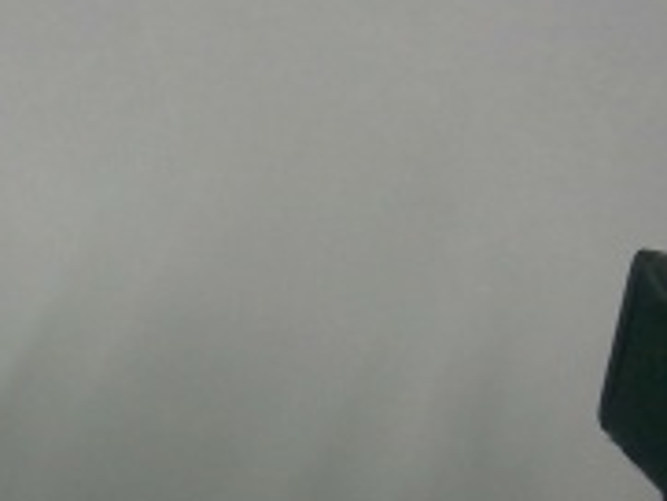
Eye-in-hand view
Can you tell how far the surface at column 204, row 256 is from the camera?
From the viewpoint of this photo, the surface at column 204, row 256 is 181 mm away.
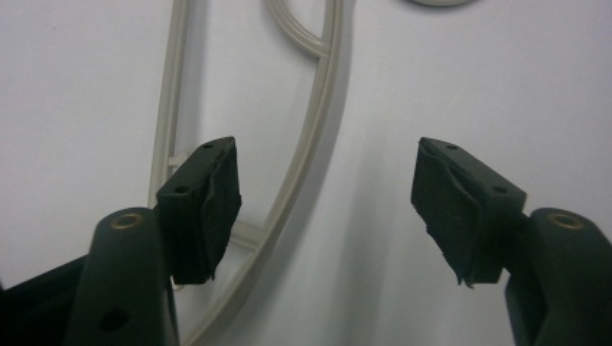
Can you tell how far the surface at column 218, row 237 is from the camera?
From the viewpoint of this photo, the surface at column 218, row 237 is 88 mm away.
